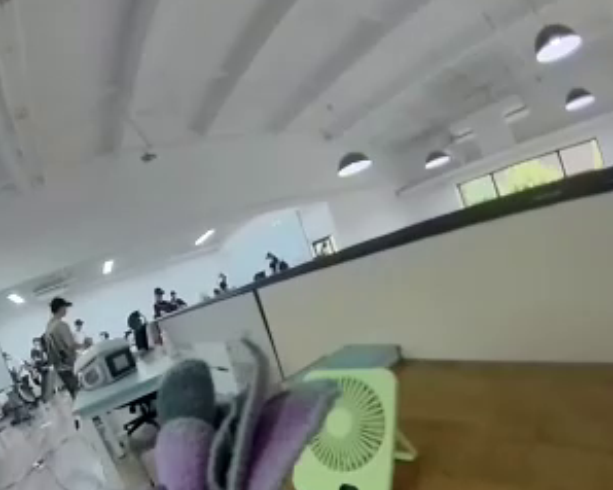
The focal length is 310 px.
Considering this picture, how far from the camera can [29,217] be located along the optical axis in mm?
3241

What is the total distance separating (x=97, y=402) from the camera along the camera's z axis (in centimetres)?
108.3

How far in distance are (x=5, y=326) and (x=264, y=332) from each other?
5.803 m

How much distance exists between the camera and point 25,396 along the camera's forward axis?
3421 millimetres

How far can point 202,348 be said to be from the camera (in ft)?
4.075

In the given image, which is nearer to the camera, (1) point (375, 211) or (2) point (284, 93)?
(2) point (284, 93)

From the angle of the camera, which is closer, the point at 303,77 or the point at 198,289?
the point at 303,77

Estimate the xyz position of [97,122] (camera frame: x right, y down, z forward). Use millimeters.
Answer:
(-2448, -1693, 3350)

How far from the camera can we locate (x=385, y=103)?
5593 mm

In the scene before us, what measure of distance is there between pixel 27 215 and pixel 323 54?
4.574 meters

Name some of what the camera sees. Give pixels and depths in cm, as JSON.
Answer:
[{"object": "fan", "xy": [350, 439], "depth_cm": 32.6}]

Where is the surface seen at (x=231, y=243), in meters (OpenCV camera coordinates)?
(-1.403, -0.050, 5.873)

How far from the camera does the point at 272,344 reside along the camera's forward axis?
1.150 m

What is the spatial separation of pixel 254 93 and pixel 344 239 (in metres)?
2.863

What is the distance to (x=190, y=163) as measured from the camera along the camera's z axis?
15.397 feet

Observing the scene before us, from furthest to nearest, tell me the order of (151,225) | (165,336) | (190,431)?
(151,225)
(165,336)
(190,431)

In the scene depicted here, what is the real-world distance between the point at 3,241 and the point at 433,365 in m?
4.863

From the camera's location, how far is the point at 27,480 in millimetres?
1498
